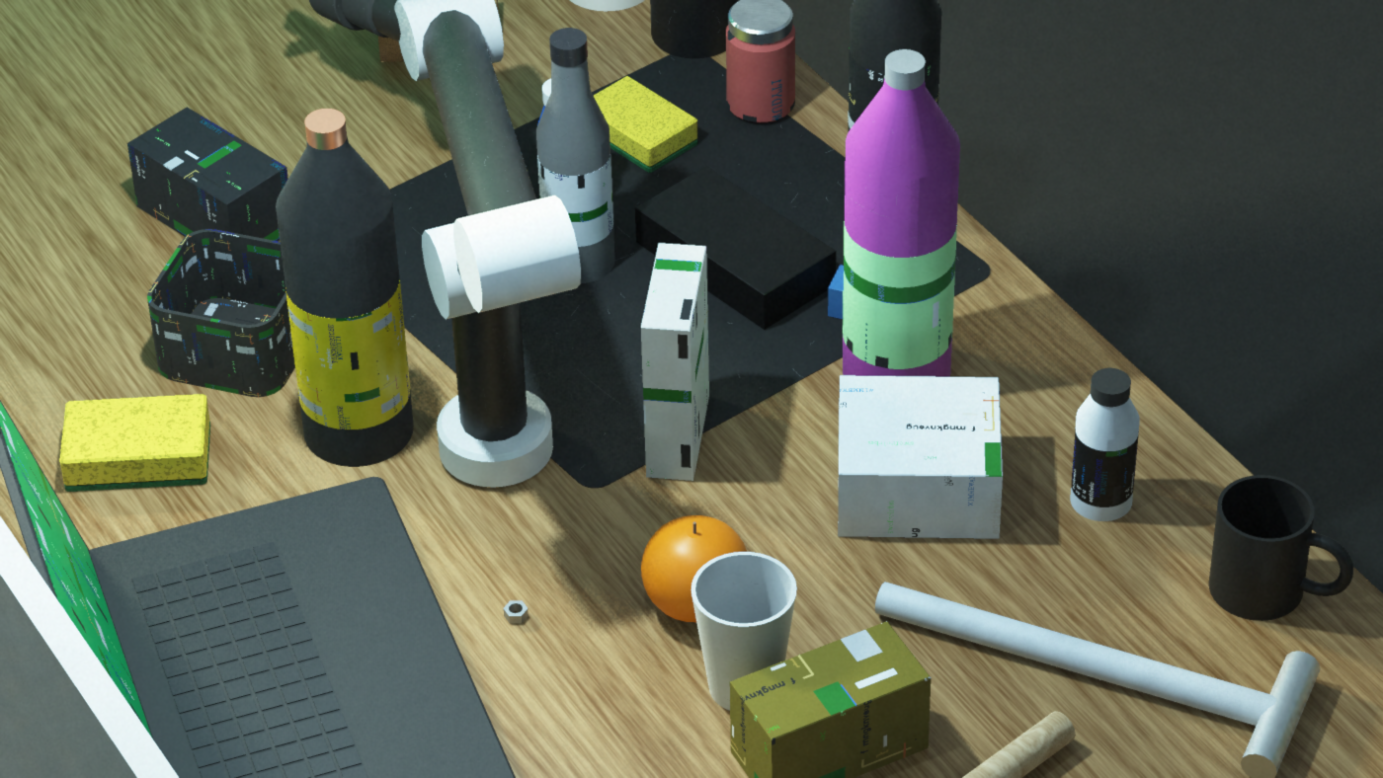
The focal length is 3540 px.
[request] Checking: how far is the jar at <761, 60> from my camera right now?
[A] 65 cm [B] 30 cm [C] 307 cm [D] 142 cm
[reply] [C]
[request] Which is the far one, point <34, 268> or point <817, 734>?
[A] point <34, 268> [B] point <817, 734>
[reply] [A]
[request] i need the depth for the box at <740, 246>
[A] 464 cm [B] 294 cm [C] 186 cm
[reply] [B]
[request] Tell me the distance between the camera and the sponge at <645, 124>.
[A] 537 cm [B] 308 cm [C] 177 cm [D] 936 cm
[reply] [B]
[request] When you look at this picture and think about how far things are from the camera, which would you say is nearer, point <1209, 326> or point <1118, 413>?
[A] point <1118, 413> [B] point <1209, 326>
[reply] [A]
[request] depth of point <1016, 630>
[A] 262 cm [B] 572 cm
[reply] [A]
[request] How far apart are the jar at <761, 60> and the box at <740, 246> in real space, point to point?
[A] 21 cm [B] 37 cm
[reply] [A]
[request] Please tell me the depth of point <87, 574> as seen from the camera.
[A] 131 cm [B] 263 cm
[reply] [B]
